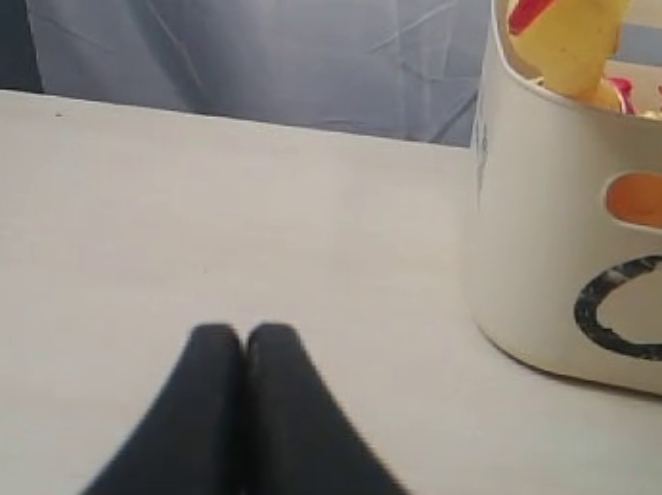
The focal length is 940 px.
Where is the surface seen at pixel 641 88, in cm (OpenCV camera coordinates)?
(20.3, -10.6, 63.8)

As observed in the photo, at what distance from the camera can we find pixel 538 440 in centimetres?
44.2

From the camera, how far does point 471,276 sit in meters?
0.516

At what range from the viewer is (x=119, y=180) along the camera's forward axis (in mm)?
593

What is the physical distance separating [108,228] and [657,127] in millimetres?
301

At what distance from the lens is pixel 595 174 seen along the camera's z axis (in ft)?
1.369

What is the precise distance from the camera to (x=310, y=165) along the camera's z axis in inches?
25.52

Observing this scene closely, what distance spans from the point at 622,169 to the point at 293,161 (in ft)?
0.925

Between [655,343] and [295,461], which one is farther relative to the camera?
[655,343]

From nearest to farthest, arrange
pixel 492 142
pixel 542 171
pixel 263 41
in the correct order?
1. pixel 542 171
2. pixel 492 142
3. pixel 263 41

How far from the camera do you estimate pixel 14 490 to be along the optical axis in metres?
0.371

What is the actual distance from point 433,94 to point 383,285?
0.362 metres

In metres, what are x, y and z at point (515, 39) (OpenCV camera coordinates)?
(0.069, -0.078, 0.356)

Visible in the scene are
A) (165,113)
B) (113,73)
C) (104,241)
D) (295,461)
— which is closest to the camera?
(295,461)

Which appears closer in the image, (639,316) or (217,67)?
(639,316)

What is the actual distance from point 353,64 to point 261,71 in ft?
0.295

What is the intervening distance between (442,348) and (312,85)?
0.436 meters

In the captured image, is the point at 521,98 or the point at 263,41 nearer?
the point at 521,98

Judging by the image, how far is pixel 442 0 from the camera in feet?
2.648

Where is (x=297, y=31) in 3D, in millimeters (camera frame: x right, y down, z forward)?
(-30, -197, 846)

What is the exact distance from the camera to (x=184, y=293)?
497mm

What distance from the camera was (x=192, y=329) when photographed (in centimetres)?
47.3

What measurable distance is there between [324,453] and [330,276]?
44.4 centimetres
